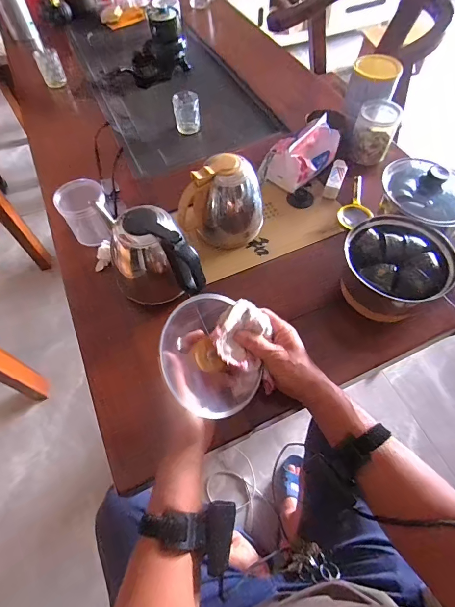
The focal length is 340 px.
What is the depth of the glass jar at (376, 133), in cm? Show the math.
Edge pixels: (388, 101), (358, 164)
Physical span ≈ 15.4 cm
Span in the image = √((388 - 358)² + (164 - 101)²) = 70 px
Distance from the camera = focal length × physical span / span in the image = 340 × 15.4 / 70 = 74.8 cm
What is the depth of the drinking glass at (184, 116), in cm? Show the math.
Edge pixels: (183, 90), (190, 135)
Physical span ≈ 11.3 cm
Span in the image = √((190 - 183)² + (135 - 90)²) = 46 px
Distance from the camera = focal length × physical span / span in the image = 340 × 11.3 / 46 = 83.5 cm
